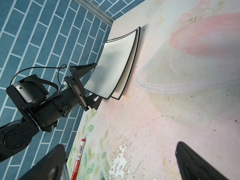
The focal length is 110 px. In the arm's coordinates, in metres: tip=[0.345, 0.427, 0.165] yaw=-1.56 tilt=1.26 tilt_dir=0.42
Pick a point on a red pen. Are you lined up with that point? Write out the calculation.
Red pen: pixel (79, 156)
Going straight down, the gripper lands at: (196, 155)
Error right in the image ≈ -0.415 m
Error up in the image ≈ 0.019 m
Image right, in the arm's axes = (cos(yaw), sin(yaw)) = (cos(-1.56), sin(-1.56)) = (0.011, -1.000)
Image up, in the arm's axes = (-sin(yaw), cos(yaw)) = (1.000, 0.011)
Move = error right × image right + error up × image up = -0.415 × (0.011, -1.000) + 0.019 × (1.000, 0.011) = (0.014, 0.415) m
New position = tip + move = (0.345, 0.427) + (0.014, 0.415) = (0.359, 0.842) m
Length of the move = √(0.014² + 0.415²) = 0.415 m
Lined up (within 0.02 m)? 0.415 ≥ 0.02, so no
